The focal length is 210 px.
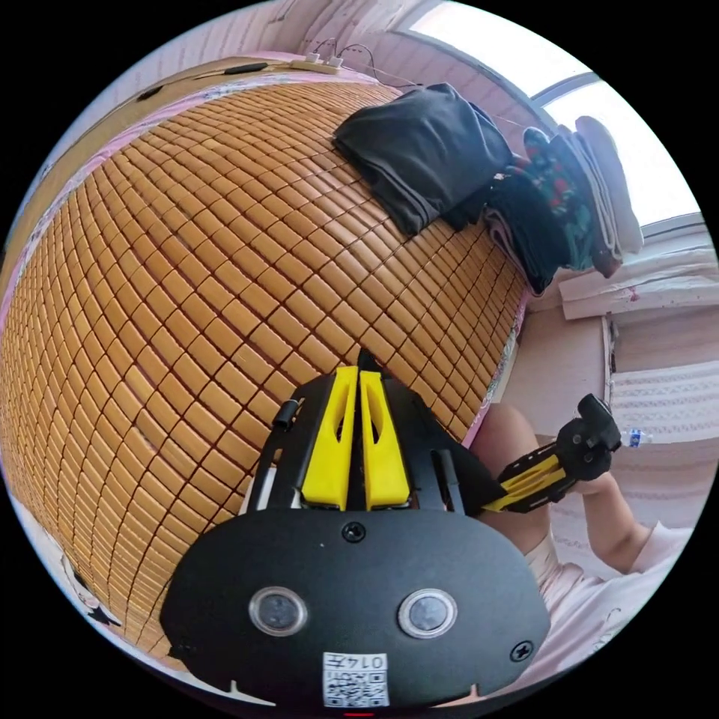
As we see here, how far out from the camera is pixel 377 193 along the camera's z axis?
232mm

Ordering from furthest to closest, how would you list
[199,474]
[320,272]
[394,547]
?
[320,272], [199,474], [394,547]

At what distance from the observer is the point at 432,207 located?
0.252 meters

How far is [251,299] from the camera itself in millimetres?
177

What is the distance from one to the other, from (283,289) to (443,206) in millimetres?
275

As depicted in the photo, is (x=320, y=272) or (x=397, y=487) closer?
(x=397, y=487)

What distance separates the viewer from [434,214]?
255 mm

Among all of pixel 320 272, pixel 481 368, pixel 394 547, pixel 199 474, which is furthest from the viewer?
pixel 481 368

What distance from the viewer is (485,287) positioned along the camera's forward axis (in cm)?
30.6

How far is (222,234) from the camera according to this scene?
0.164 meters

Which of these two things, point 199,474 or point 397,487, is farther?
point 199,474

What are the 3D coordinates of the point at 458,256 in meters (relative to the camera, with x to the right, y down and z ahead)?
(0.152, -0.174, 0.287)

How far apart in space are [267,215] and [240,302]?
0.108 metres

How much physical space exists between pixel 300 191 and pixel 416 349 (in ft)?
0.794

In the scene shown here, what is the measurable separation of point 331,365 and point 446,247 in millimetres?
254

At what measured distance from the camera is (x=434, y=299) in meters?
0.260

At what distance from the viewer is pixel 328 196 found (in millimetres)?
212

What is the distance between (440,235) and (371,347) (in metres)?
0.222

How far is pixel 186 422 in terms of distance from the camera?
0.146m

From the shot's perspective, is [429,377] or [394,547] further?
[429,377]

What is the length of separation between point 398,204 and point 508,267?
277 millimetres

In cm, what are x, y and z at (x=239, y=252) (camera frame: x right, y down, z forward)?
(-12.4, -11.5, 17.3)

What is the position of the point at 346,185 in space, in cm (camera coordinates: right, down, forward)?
(-2.1, -24.6, 22.2)
